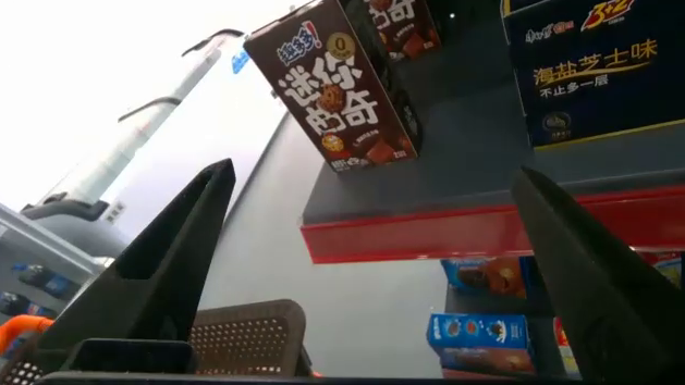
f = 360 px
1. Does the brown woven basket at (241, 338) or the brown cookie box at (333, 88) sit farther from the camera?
the brown woven basket
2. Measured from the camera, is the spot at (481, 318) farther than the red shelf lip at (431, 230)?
yep
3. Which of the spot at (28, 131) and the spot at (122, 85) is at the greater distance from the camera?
the spot at (122, 85)
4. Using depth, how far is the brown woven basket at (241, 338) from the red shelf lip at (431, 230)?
roughly 10 in
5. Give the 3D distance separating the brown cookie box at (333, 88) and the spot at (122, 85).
roughly 93 in
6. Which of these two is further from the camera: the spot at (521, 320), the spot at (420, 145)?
the spot at (521, 320)
